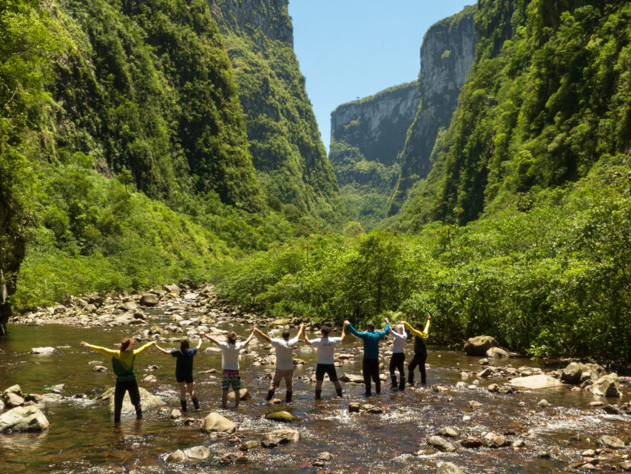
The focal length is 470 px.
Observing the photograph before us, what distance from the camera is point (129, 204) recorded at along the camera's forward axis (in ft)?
197

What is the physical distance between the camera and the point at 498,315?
18.9 metres

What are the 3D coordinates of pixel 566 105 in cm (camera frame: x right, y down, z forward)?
(2679, -1407, 5194)

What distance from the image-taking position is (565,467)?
7.71 meters

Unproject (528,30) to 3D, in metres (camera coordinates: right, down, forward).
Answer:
(32.85, -31.90, 74.72)

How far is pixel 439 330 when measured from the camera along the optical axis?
2096cm

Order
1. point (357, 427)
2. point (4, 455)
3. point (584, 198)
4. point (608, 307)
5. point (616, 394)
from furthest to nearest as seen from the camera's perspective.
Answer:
1. point (584, 198)
2. point (608, 307)
3. point (616, 394)
4. point (357, 427)
5. point (4, 455)

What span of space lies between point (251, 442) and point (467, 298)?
12.2m

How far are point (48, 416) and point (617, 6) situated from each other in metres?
60.2

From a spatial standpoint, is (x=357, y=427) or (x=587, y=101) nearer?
(x=357, y=427)

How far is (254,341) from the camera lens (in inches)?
918

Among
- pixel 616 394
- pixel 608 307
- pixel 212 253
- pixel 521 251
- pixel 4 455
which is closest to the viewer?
pixel 4 455

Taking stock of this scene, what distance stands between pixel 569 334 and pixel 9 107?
24.9 metres

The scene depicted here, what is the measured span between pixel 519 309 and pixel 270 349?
10261 mm

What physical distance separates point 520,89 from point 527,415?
66.0 m

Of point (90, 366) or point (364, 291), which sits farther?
point (364, 291)

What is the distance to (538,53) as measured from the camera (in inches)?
2289

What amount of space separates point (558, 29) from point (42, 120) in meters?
63.3

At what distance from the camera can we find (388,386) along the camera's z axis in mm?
13717

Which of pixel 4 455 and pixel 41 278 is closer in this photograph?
pixel 4 455

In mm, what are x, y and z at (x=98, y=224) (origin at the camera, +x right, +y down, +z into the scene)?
(-25339, -1404, 53495)

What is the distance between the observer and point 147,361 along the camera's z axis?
18046mm

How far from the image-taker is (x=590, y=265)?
14.2m
